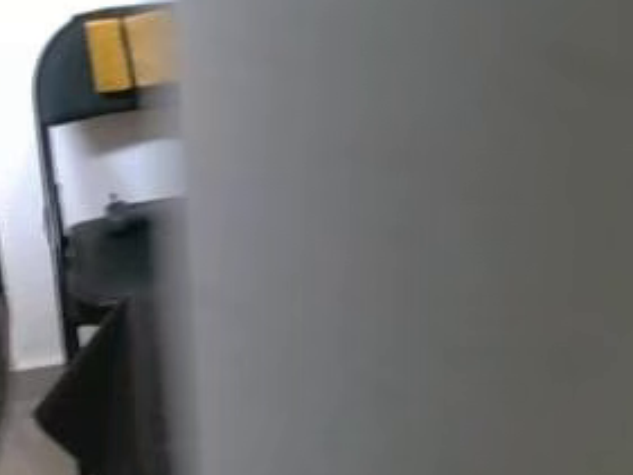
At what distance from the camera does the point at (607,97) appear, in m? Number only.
0.050
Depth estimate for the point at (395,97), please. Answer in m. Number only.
0.050
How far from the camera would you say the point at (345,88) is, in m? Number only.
0.050
